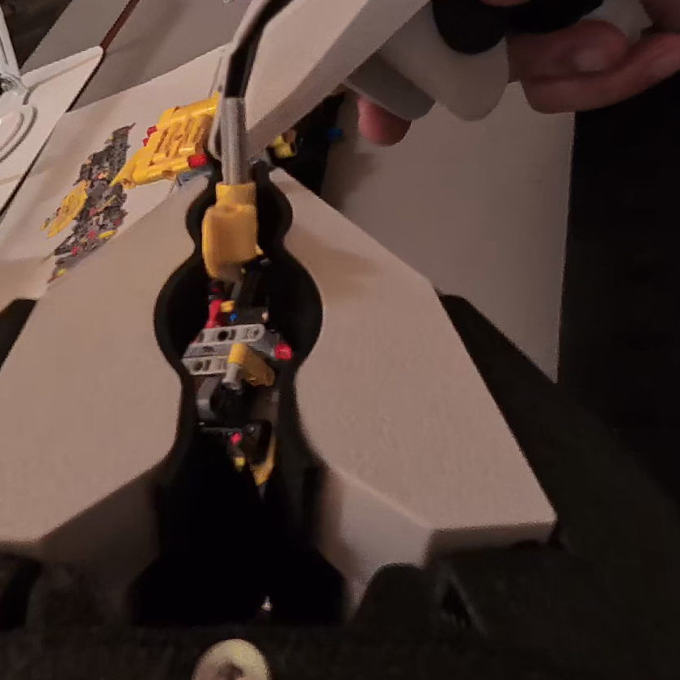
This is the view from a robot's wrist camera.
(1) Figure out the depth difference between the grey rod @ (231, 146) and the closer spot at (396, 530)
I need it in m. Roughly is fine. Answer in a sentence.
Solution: Along the viewing axis, the grey rod @ (231, 146) lies beyond the spot at (396, 530) by 0.04 m.
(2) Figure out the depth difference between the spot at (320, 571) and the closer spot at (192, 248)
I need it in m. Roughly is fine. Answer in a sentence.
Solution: Along the viewing axis, the spot at (320, 571) lies beyond the spot at (192, 248) by 0.11 m.
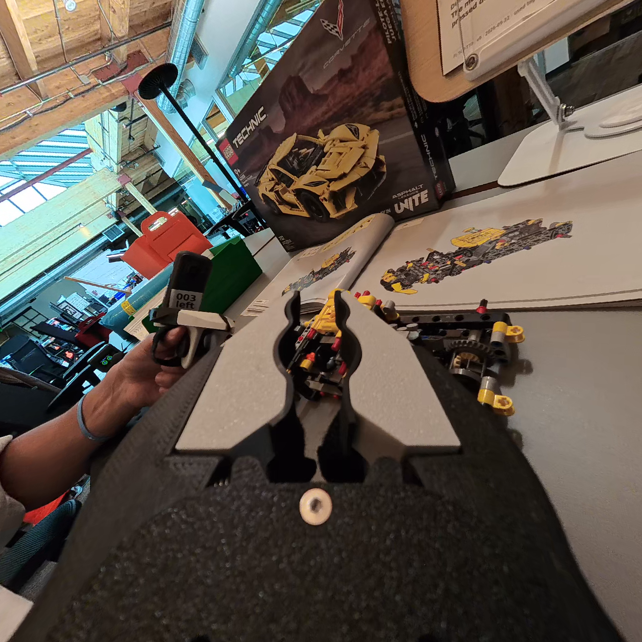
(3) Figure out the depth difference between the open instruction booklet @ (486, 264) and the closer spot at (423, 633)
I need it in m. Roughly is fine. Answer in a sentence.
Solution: Along the viewing axis, the open instruction booklet @ (486, 264) lies beyond the spot at (423, 633) by 0.21 m.
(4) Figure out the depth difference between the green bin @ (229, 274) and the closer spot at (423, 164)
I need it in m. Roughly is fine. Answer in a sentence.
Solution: Along the viewing axis, the green bin @ (229, 274) lies beyond the spot at (423, 164) by 0.26 m.
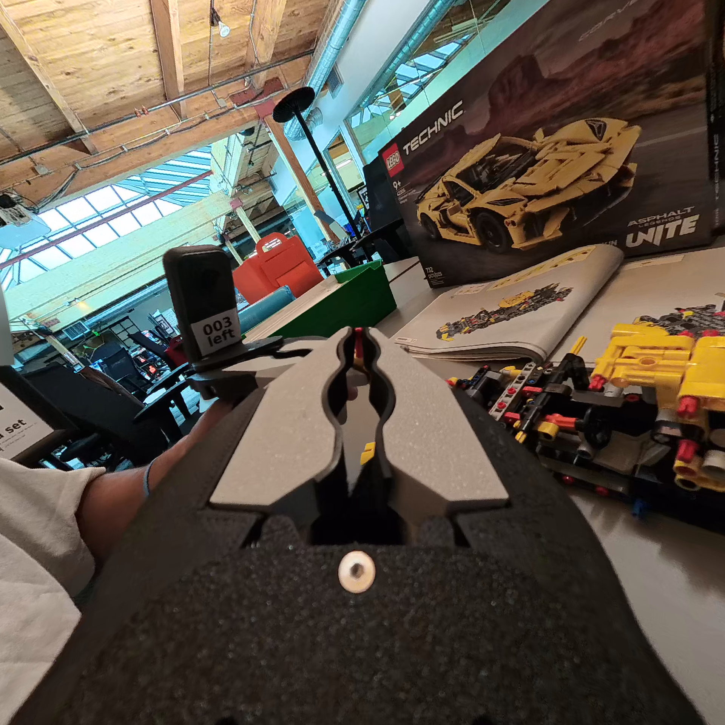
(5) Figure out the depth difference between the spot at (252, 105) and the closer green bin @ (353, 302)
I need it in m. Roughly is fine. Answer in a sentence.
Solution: Along the viewing axis, the spot at (252, 105) lies beyond the green bin @ (353, 302) by 4.12 m.
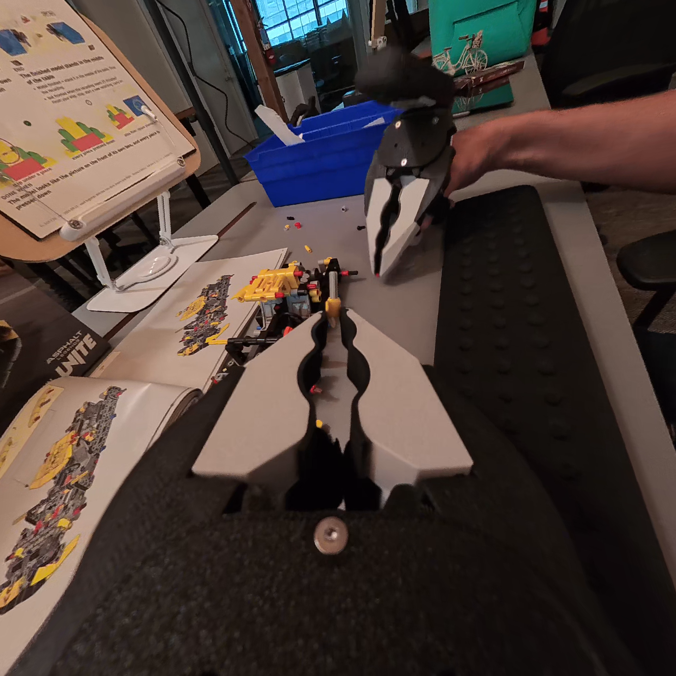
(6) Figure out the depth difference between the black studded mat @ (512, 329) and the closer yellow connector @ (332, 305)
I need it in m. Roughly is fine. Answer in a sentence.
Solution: Along the viewing axis, the black studded mat @ (512, 329) lies beyond the yellow connector @ (332, 305) by 0.07 m.
